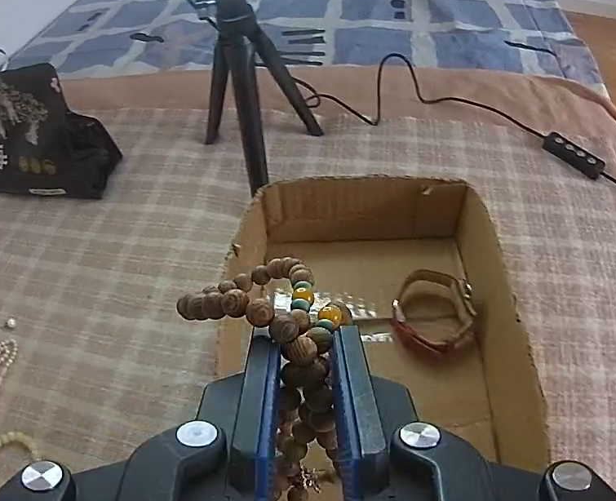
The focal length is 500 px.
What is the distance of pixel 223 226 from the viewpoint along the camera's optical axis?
43.7 centimetres

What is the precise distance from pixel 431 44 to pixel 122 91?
43.0 centimetres

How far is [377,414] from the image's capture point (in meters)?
0.084

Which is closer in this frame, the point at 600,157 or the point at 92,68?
the point at 600,157

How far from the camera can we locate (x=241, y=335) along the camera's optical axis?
0.317 m

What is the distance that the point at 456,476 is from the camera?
68 millimetres

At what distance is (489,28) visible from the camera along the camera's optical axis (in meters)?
0.687

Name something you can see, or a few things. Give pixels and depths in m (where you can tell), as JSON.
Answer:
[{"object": "cardboard box", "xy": [526, 334]}, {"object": "brown watch", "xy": [436, 321], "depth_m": 0.351}]

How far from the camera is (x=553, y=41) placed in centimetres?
65.7

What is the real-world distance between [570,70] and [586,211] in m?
0.300

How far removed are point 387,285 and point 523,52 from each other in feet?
1.551

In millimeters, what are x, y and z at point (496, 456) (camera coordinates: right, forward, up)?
(118, 282, -131)

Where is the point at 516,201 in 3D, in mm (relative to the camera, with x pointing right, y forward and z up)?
(189, 425, 41)

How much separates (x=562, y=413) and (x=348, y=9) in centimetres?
69.0

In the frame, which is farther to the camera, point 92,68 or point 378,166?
point 92,68

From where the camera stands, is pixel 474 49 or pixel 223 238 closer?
pixel 223 238

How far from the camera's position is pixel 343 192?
0.375 m

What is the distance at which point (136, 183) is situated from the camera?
1.575 feet
